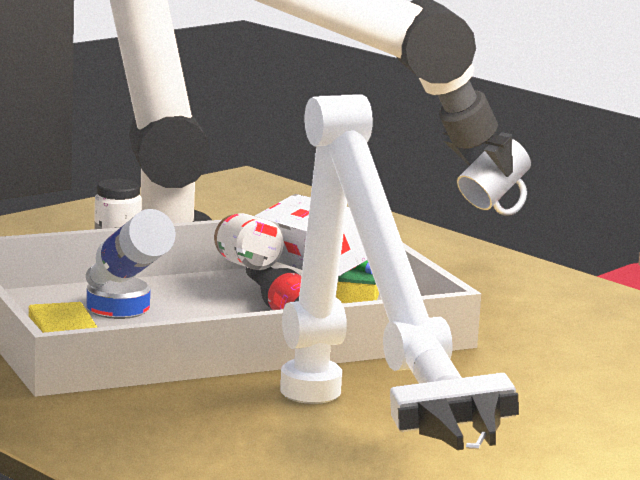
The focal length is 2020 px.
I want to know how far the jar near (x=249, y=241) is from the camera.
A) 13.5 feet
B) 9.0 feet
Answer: B
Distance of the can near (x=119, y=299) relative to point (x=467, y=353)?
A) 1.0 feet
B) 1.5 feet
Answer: B
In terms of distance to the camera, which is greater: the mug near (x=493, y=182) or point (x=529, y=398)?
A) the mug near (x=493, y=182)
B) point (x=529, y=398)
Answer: A
